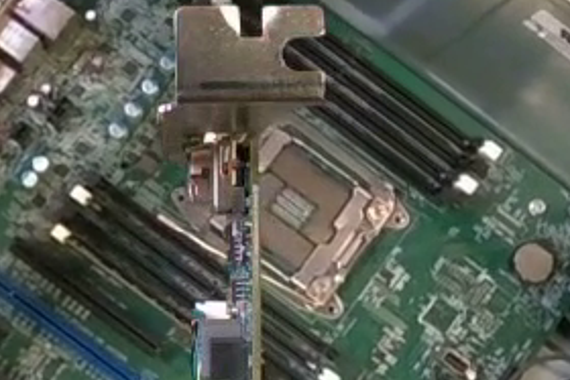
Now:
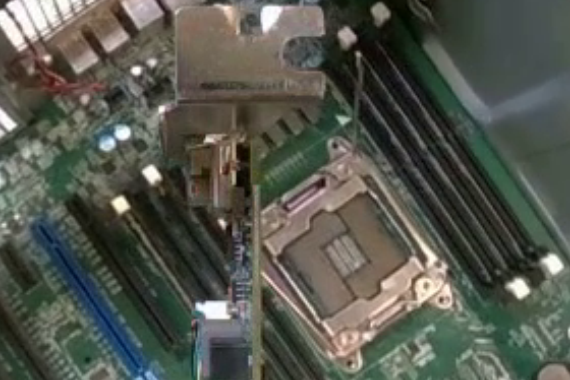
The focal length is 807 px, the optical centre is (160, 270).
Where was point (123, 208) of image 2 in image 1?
[63, 235]
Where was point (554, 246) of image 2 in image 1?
[488, 133]
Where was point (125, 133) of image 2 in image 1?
[43, 163]
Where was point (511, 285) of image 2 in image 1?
[458, 183]
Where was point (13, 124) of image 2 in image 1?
out of view
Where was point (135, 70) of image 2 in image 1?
[31, 100]
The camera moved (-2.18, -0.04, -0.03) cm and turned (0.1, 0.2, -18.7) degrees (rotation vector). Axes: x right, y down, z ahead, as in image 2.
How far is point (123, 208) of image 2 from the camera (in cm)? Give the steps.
In image 1: (63, 235)
Lens distortion: small
Without the rotation = (63, 235) rotated by (-0.1, -0.2, 18.7) degrees = (76, 207)
Shift in x = 76 - 123 = -47 px
Pixels from centre = 76 - 160 = -84 px
Depth = (focal length × move right - pixels from centre × move ahead) / shift = (807 × (-2.18) - (-84) × (-0.03)) / (-47) = (-1759.26 - 2.52) / (-47) = -1761.78 / (-47) = 37.5 cm
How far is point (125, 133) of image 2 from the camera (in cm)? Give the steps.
In image 1: (43, 163)
Lens distortion: small
Without the rotation = (43, 163) rotated by (-0.1, -0.2, 18.7) degrees = (80, 132)
Shift in x = 80 - 125 = -45 px
Pixels from centre = 80 - 160 = -80 px
Depth = (focal length × move right - pixels from centre × move ahead) / shift = (807 × (-2.18) - (-80) × (-0.03)) / (-45) = (-1759.26 - 2.4) / (-45) = -1761.66 / (-45) = 39.1 cm
